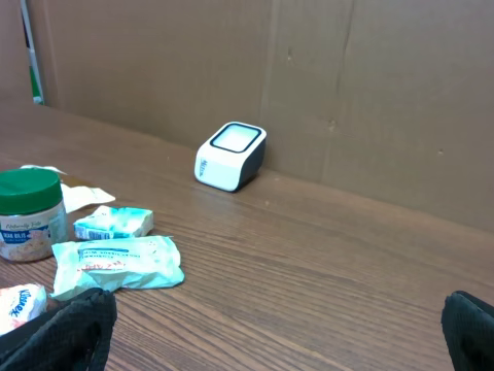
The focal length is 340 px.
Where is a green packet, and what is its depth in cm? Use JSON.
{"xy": [131, 263], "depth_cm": 34.0}
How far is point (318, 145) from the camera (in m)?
0.64
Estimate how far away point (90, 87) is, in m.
0.85
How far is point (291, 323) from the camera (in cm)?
32.9
